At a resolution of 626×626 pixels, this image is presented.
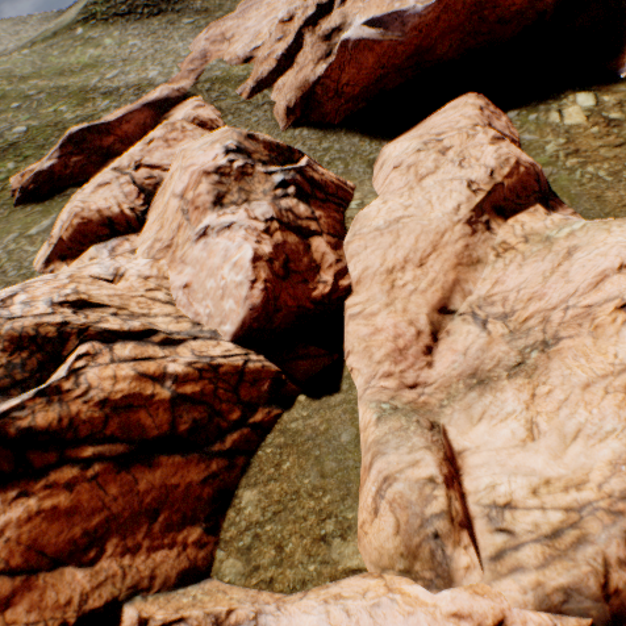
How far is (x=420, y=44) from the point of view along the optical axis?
110 ft

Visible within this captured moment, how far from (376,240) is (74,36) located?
60.5 metres

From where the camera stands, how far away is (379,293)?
20.3 m

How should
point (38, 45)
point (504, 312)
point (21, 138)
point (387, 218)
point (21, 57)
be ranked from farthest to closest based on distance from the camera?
point (38, 45) → point (21, 57) → point (21, 138) → point (387, 218) → point (504, 312)

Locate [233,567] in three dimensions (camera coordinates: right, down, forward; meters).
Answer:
(-2.82, 9.20, 15.10)

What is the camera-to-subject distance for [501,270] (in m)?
19.4

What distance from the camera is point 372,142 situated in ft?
107

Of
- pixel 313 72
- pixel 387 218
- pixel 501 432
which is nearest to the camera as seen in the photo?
pixel 501 432

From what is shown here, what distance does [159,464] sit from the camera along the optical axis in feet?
52.1

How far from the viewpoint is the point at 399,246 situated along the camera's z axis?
21.2 meters

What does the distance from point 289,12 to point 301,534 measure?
1818 inches

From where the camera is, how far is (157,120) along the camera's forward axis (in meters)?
39.4

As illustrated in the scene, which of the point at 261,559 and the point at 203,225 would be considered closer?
the point at 261,559

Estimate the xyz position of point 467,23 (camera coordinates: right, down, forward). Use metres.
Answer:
(12.85, -23.81, 34.71)

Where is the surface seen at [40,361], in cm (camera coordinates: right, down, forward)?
(-1037, 189, 1705)

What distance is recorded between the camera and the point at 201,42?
4944cm

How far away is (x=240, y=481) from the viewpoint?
16933mm

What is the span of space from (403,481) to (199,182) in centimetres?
1877

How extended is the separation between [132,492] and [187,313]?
9.44 meters

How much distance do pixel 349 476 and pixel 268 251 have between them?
424 inches

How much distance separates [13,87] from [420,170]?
49.4 metres
